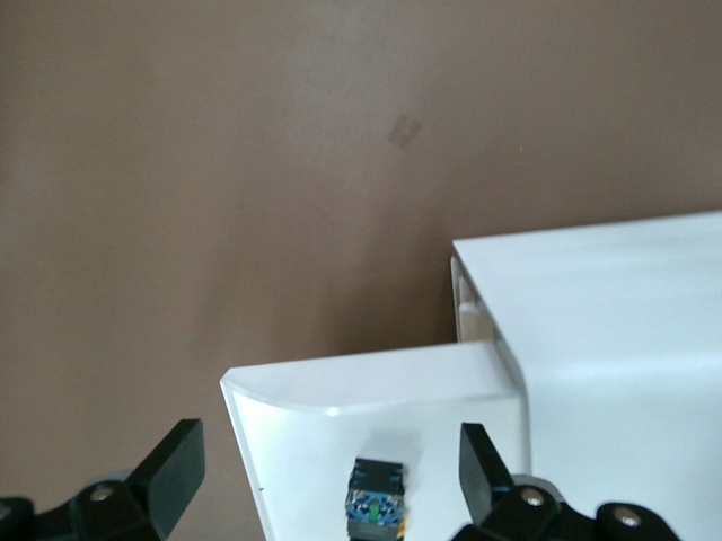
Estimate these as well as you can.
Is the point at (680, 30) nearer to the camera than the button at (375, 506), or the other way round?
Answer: button at (375, 506)
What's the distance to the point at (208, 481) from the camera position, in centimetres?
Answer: 57.2
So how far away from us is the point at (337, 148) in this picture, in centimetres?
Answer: 43.9
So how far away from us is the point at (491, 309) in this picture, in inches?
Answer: 10.5
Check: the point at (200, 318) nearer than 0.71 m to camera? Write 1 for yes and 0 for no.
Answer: 1
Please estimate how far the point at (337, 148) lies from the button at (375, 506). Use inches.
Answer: 12.6
